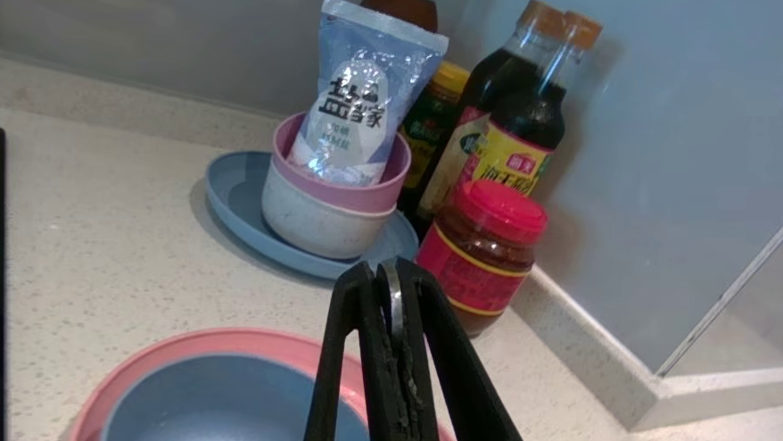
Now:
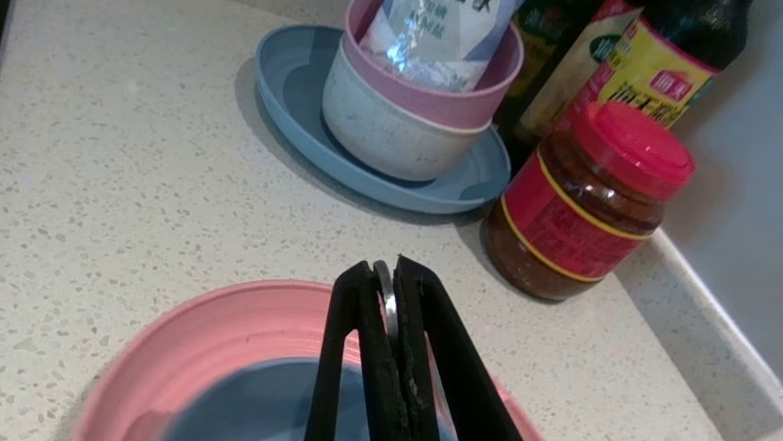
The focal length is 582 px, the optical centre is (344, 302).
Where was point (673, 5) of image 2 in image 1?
[509, 109]
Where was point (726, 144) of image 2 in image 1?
[573, 201]
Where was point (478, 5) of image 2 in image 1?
[371, 124]
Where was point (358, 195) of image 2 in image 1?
[301, 275]
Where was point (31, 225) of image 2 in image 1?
[55, 318]
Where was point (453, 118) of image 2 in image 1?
[366, 205]
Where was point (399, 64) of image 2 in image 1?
[319, 171]
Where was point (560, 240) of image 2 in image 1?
[462, 285]
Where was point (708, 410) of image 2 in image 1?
[604, 403]
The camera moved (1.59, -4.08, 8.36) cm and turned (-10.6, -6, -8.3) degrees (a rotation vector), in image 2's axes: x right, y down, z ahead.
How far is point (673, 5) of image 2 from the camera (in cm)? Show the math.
Match in image 1: (509, 109)
Lens distortion: small
With the camera's turn undone = (509, 109) rotated by (10.6, 6, 8.3) degrees = (632, 4)
Parallax in x = 632 - 673 = -41 px
Pixels from centre = 632 - 344 = 288 px
Depth = (focal length * move right - pixels from centre * move ahead) / parallax = (582 * 1.59 - 288 * 8.36) / (-41) = (925.38 - 2407.68) / (-41) = -1482.3 / (-41) = 36.2 cm
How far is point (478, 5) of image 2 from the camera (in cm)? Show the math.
Match in image 1: (371, 124)
Lens distortion: small
With the camera's turn undone = (371, 124) rotated by (10.6, 6, 8.3) degrees = (473, 6)
Parallax in x = 473 - 478 = -5 px, too small to triangulate
Estimated depth: about 34.4 cm
